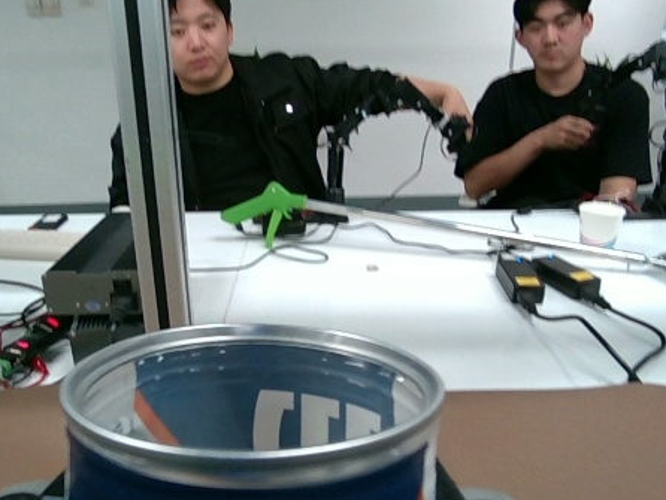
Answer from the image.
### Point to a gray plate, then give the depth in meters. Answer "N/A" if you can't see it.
N/A

